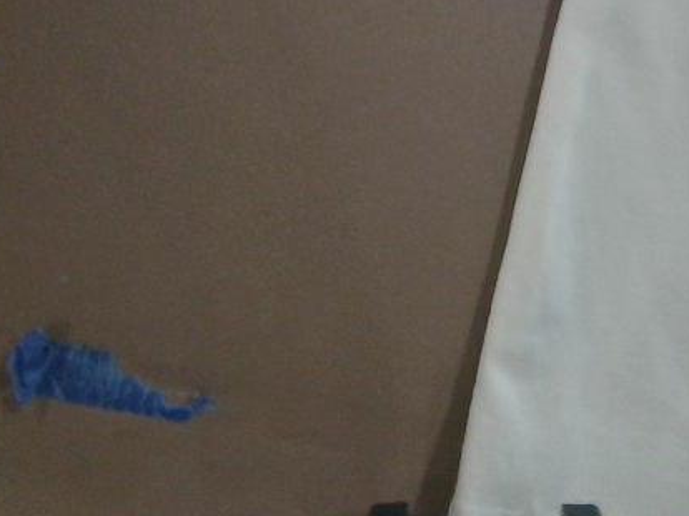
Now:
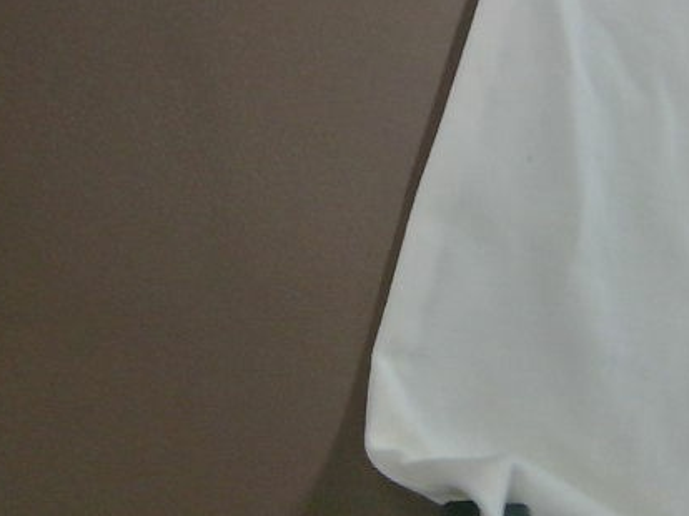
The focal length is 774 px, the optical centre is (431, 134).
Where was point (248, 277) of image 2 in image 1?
[387, 94]
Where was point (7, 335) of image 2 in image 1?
[142, 150]
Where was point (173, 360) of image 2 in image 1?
[315, 180]
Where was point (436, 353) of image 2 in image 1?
[587, 179]
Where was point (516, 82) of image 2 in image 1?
out of view
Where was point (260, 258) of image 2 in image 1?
[399, 75]
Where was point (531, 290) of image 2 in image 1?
[685, 114]
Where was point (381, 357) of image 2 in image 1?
[530, 181]
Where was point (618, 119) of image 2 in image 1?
out of view
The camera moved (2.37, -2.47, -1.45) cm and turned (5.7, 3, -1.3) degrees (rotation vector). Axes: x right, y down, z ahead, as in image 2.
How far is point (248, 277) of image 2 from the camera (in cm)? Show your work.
Same point in image 1: (387, 94)
Lens distortion: small
Corrected for the turn = (387, 94) rotated by (-5.7, -3, 1.3) degrees = (346, 170)
Shift in y = 170 - 277 = -107 px
Pixels from centre = 170 - 134 = 36 px
Depth = (focal length * move down - pixels from centre * move ahead) / shift = (774 * (-2.47) - 36 * (-1.45)) / (-107) = (-1911.78 - (-52.2)) / (-107) = -1859.58 / (-107) = 17.4 cm
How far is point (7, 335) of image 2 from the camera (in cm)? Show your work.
Same point in image 1: (142, 150)
Lens distortion: small
Corrected for the turn = (142, 150) rotated by (-5.7, -3, 1.3) degrees = (92, 221)
Shift in y = 221 - 335 = -114 px
Pixels from centre = 221 - 134 = 87 px
Depth = (focal length * move down - pixels from centre * move ahead) / shift = (774 * (-2.47) - 87 * (-1.45)) / (-114) = (-1911.78 - (-126.15)) / (-114) = -1785.63 / (-114) = 15.7 cm
